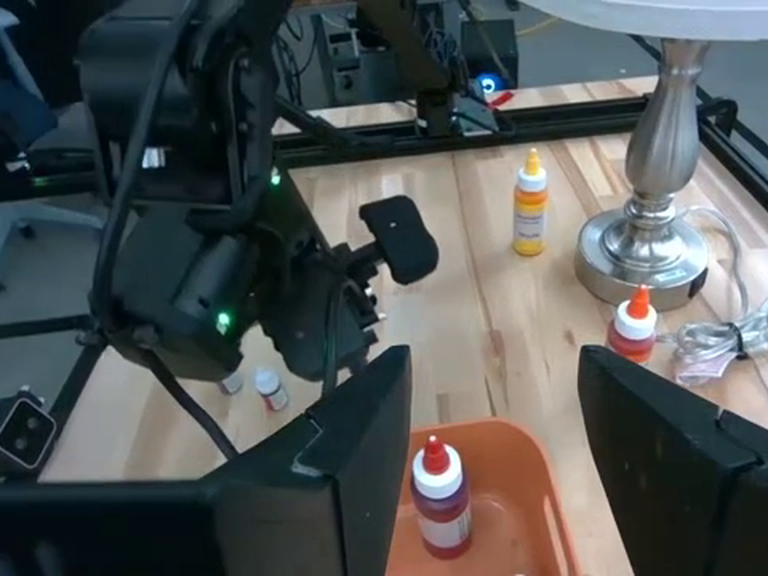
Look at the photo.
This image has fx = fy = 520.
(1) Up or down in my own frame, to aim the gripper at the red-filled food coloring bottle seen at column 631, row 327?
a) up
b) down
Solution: b)
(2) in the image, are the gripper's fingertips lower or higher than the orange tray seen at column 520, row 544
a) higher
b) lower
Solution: a)
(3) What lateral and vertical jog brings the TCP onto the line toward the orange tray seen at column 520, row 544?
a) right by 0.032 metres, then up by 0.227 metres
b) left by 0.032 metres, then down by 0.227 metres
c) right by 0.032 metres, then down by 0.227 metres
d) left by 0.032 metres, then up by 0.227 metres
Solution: c)
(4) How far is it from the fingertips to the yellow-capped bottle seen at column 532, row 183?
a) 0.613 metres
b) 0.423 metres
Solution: b)
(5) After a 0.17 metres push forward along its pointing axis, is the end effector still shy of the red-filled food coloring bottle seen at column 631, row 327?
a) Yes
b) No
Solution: a)
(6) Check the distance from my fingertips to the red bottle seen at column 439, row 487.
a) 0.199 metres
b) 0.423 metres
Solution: a)
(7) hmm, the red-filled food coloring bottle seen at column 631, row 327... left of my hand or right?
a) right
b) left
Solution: a)
